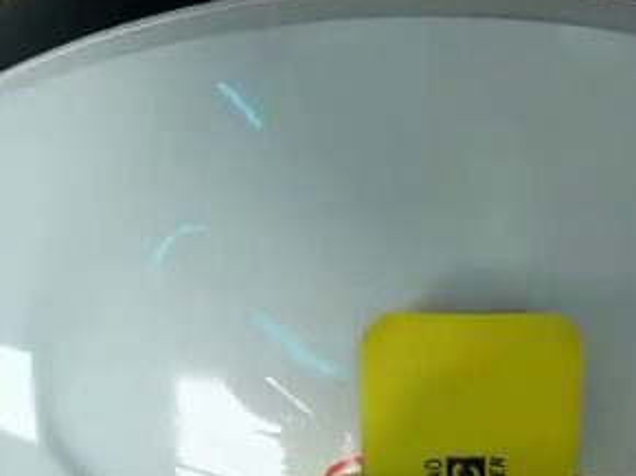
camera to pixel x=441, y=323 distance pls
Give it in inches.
4 inches
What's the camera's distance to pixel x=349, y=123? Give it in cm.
14 centimeters
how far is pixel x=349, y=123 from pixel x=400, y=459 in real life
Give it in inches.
4 inches
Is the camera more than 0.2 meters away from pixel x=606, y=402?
no
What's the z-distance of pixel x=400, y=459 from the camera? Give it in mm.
86 millimeters
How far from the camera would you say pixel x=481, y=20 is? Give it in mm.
130 millimeters
